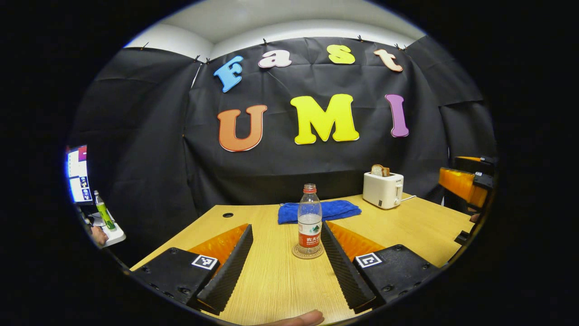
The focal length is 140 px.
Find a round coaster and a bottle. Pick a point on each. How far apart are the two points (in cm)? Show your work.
Round coaster: at (296, 252), depth ≈ 27.8 cm
Bottle: at (310, 206), depth ≈ 28.1 cm
Difference in the image plane ≈ 13.7 cm
Depth difference = 28.1 − 27.8 = 0.3 cm
Straight-line distance = √(difference in the image plane² + depth difference²) = √(13.7² + 0.3²) = 13.7 cm
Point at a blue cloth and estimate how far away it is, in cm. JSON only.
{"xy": [338, 208], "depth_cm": 48.9}
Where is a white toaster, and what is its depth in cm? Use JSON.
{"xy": [382, 187], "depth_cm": 46.4}
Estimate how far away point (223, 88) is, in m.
0.668
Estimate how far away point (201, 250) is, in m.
0.076
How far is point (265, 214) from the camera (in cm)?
54.8
